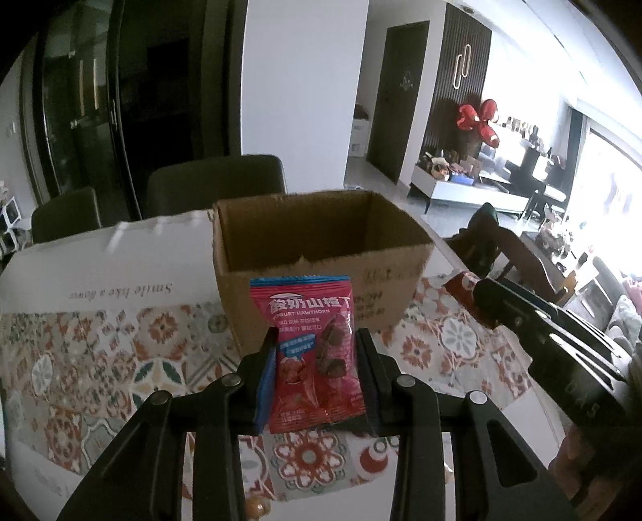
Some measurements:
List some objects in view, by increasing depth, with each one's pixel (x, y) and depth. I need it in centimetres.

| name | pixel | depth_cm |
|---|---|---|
| brown cardboard box | [361, 235] | 39.9 |
| dark green chair | [173, 190] | 52.2 |
| red balloon | [488, 108] | 172.8 |
| red balloon | [488, 136] | 173.5 |
| red balloon | [468, 117] | 177.7 |
| dark door | [390, 82] | 237.6 |

